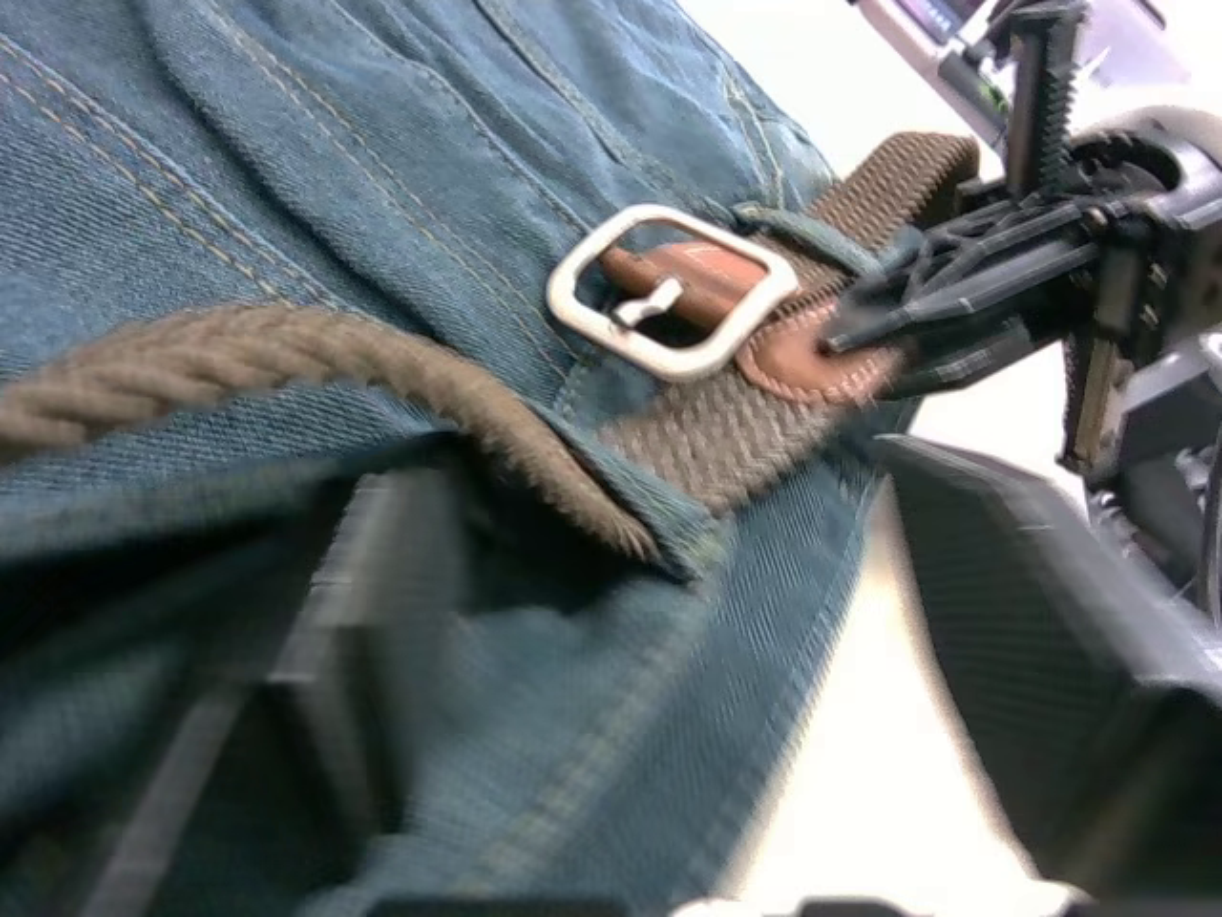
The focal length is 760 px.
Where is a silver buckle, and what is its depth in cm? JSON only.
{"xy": [676, 363], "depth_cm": 15.9}
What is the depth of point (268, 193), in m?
0.14
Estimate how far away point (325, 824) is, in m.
0.07
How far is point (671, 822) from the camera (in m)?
0.12
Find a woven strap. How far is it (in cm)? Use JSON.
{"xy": [718, 438], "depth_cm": 15.7}
